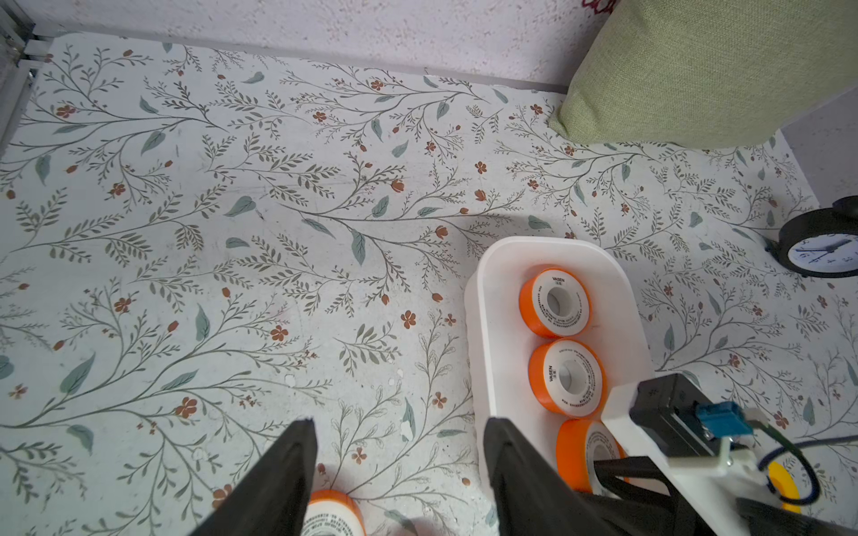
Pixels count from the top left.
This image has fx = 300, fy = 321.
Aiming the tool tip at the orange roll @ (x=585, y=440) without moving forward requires 15 centimetres to the right and 16 centimetres down.
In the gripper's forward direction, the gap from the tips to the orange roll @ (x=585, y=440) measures 11 centimetres.
